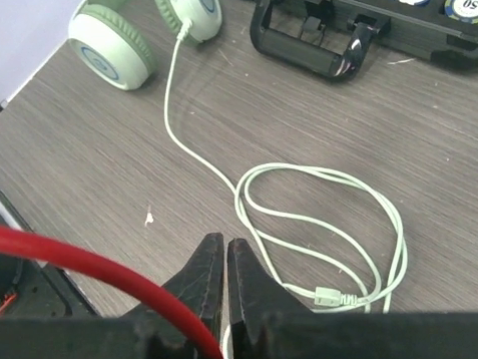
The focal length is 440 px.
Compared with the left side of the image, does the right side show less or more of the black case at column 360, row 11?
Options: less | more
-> more
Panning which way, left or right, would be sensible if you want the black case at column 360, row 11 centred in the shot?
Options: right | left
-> right
